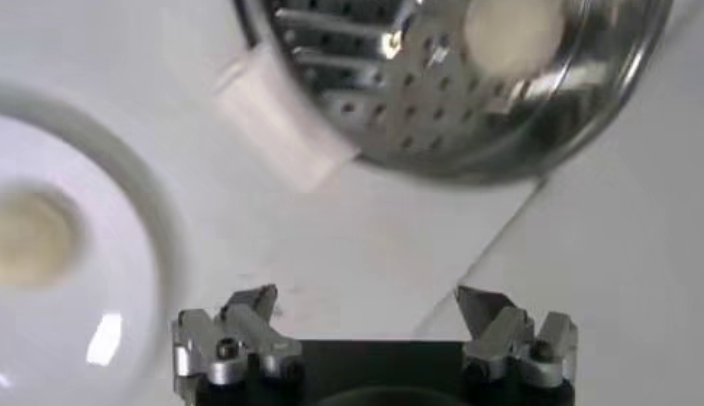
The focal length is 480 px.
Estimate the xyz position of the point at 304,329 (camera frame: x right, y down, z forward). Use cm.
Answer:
(-5.2, 13.8, 52.3)

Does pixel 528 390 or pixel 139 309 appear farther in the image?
pixel 139 309

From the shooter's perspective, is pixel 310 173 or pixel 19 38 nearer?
pixel 310 173

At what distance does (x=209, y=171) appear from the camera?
45.8 centimetres

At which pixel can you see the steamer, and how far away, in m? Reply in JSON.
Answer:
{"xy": [457, 31], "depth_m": 0.356}

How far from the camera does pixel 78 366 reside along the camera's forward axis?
1.480ft

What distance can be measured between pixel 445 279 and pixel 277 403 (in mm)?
452

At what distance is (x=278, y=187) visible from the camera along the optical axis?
48.3cm

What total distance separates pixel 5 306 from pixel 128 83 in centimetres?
22.8

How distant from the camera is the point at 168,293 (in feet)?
1.54

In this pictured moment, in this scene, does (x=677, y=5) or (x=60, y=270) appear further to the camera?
(x=677, y=5)

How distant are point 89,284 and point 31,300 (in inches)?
1.99

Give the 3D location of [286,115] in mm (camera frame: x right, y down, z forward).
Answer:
(-38, -51, 272)

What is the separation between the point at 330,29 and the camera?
32.7 cm

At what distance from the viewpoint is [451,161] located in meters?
0.35

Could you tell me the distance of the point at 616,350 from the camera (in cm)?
67.8

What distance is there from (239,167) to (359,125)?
167mm

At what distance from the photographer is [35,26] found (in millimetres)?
389
